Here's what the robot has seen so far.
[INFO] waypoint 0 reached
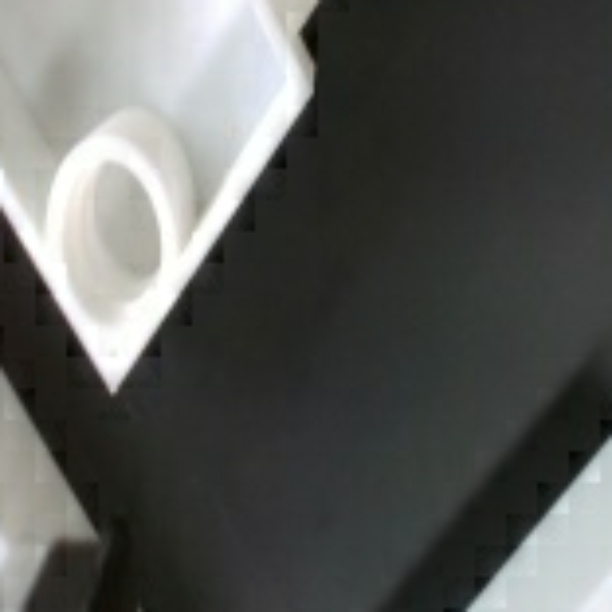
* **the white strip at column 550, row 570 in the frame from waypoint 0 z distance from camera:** 19 cm
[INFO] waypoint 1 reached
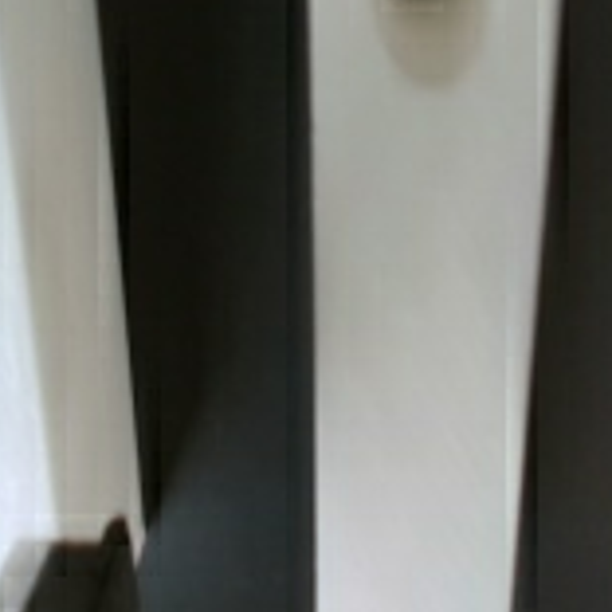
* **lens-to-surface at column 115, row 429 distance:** 12 cm
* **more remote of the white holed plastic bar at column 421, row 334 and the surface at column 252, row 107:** The surface at column 252, row 107
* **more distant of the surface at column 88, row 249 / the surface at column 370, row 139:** The surface at column 88, row 249
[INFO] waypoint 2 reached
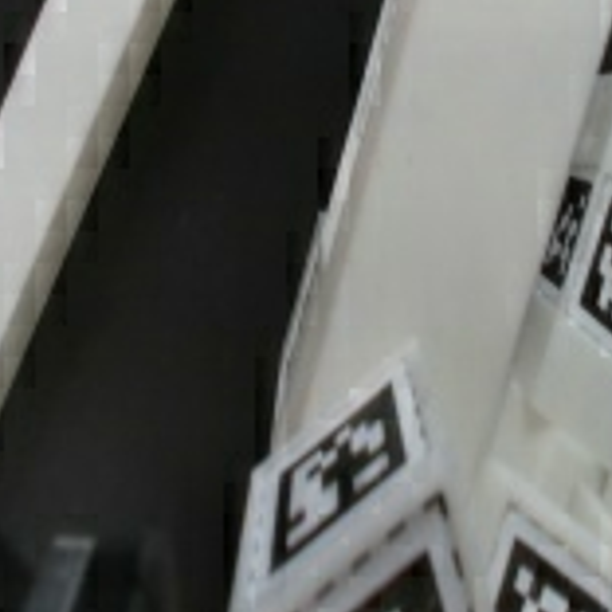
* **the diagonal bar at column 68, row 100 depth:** 18 cm
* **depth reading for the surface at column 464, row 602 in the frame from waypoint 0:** 21 cm
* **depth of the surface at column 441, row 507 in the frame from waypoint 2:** 7 cm
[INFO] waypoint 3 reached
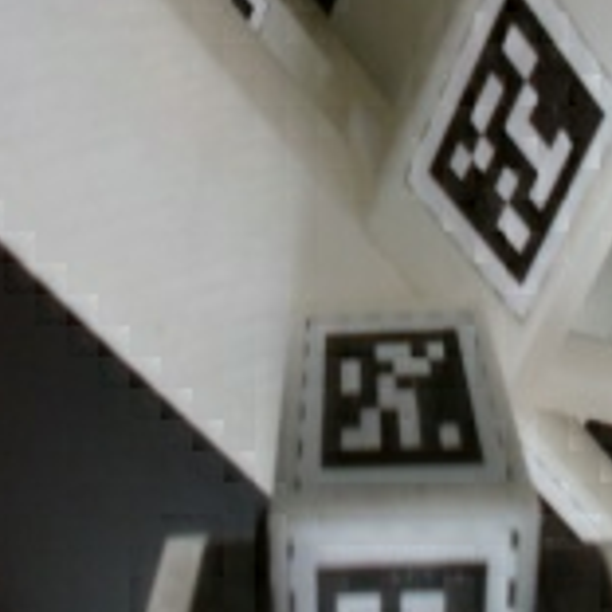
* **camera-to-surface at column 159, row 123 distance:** 13 cm
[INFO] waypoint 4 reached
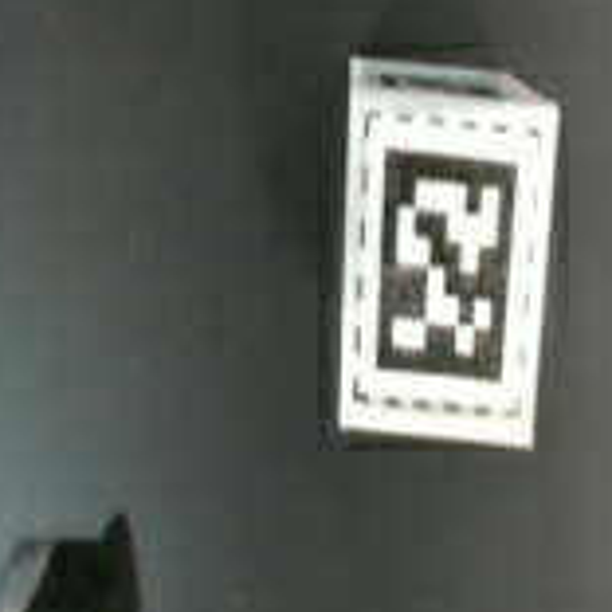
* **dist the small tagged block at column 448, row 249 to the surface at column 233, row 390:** 5 cm
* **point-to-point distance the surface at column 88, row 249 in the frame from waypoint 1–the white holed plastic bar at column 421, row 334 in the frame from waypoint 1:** 6 cm
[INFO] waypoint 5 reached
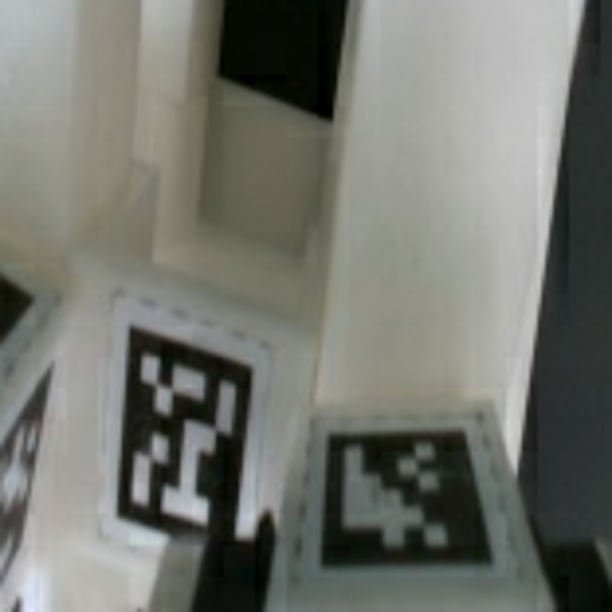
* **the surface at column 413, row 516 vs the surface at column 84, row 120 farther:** The surface at column 84, row 120
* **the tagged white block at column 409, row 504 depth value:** 7 cm
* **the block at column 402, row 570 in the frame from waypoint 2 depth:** 8 cm
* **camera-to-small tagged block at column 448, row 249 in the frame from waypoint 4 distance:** 9 cm
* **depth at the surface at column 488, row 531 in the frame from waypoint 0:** 21 cm
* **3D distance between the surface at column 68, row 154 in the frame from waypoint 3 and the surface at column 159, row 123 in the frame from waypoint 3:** 2 cm
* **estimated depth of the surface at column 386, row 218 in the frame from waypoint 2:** 10 cm
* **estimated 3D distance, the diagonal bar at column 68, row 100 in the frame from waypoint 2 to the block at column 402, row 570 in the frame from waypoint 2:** 14 cm
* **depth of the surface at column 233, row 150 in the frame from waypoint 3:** 13 cm
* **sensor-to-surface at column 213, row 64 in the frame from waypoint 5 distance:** 19 cm
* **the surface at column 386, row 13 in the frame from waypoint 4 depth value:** 12 cm
